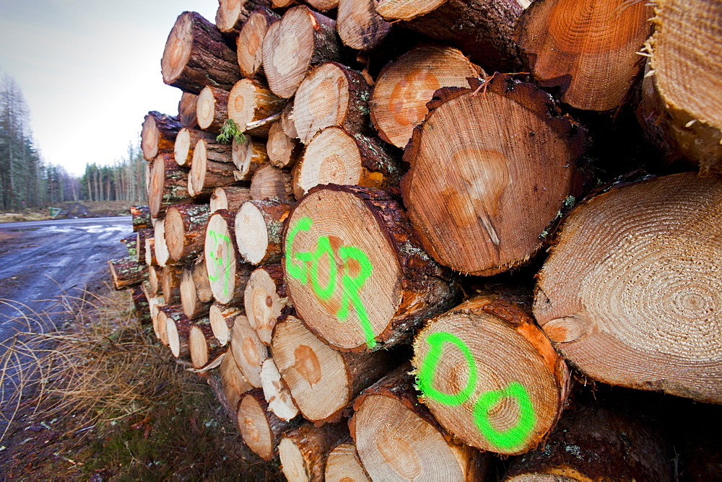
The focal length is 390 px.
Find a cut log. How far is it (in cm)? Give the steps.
Pixel: (489, 174)
Edge pixels: (450, 265), (528, 84)
Apparent size = sqrt((528 - 450)^2 + (265 - 84)^2) = 197 px
Real size ≈ 36.0 cm
Depth = focal length * real size / apparent size = 390 * 36.0 / 197 = 71.3 cm
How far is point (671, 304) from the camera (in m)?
0.59
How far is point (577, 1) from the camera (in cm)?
75.5
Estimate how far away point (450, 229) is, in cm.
75.6
